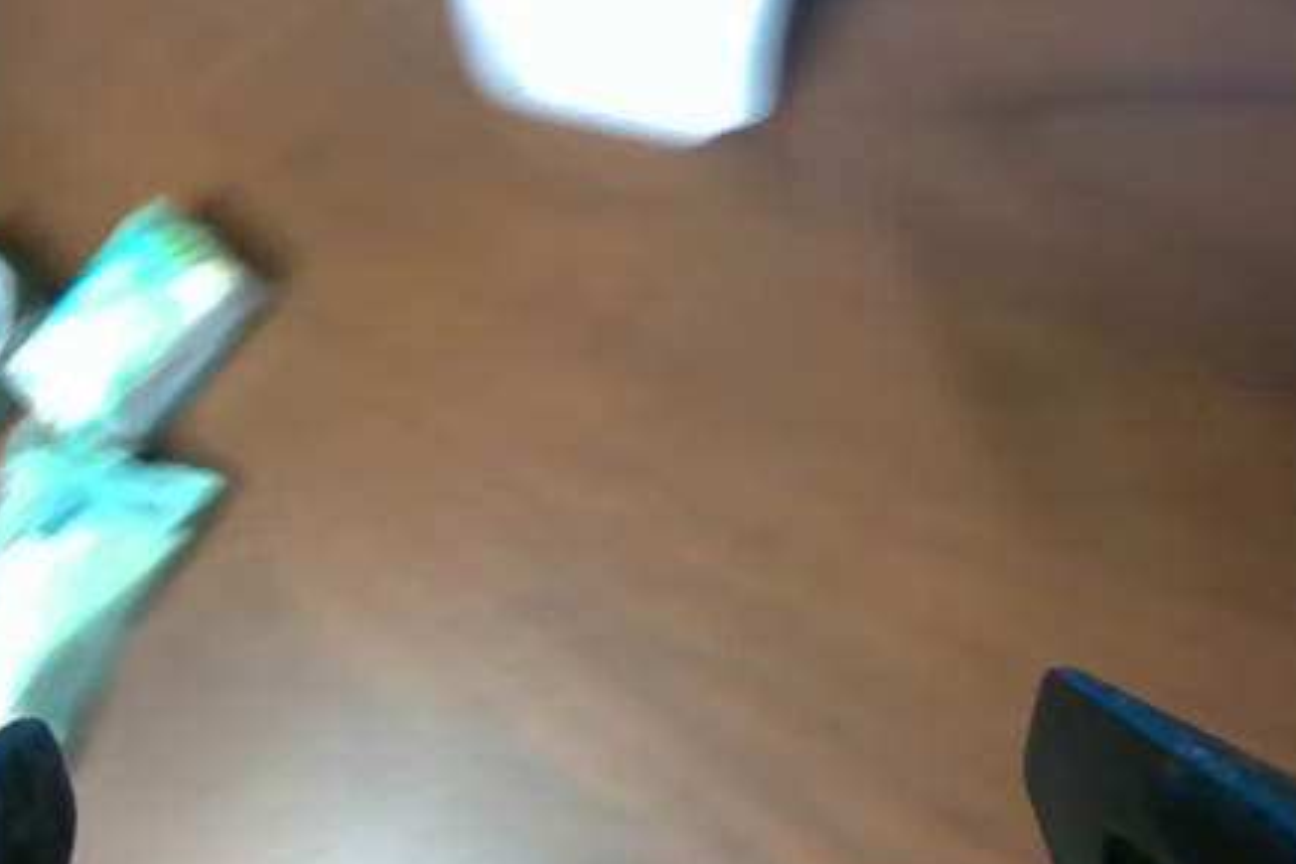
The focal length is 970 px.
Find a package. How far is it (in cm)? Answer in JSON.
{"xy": [135, 332], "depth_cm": 32.5}
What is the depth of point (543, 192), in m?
0.332
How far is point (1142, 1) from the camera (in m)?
0.291
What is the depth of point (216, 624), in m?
0.338
